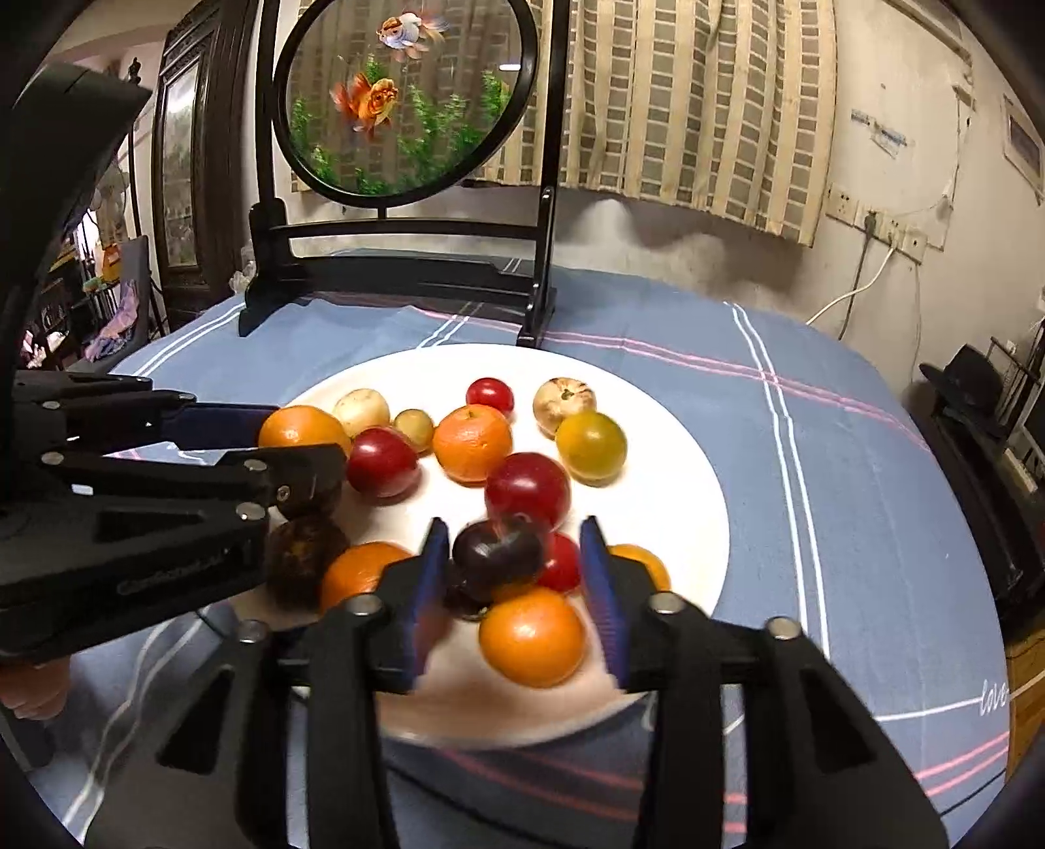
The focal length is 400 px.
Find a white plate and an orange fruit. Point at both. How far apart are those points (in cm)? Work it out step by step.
White plate: at (665, 505), depth ≈ 20.0 cm
Orange fruit: at (473, 437), depth ≈ 20.7 cm
Difference in the image plane ≈ 10.8 cm
Depth difference = 20.7 − 20.0 = 0.7 cm
Straight-line distance = √(difference in the image plane² + depth difference²) = √(10.8² + 0.7²) = 10.8 cm
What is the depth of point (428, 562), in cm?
9.8
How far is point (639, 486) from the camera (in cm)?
21.7
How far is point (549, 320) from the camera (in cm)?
38.3
